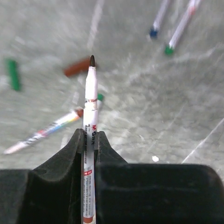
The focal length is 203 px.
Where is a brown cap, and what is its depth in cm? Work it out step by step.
Location: (78, 67)
Edges: (64, 73), (90, 62)
Apparent size = √((90 − 64)² + (73 − 62)²) = 28 px
Real size ≈ 3.6 cm
Distance from the camera = focal length × real size ÷ apparent size = 203 × 3.6 ÷ 28 = 26.1 cm
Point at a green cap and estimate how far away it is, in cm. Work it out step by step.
Location: (11, 74)
Edges: (10, 59), (17, 91)
Apparent size = √((17 − 10)² + (91 − 59)²) = 33 px
Real size ≈ 4.5 cm
Distance from the camera = focal length × real size ÷ apparent size = 203 × 4.5 ÷ 33 = 27.7 cm
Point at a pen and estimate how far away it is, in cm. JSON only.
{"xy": [90, 100], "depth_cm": 13.9}
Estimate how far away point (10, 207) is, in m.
0.031
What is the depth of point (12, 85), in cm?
27.8
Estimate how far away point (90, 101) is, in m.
0.140
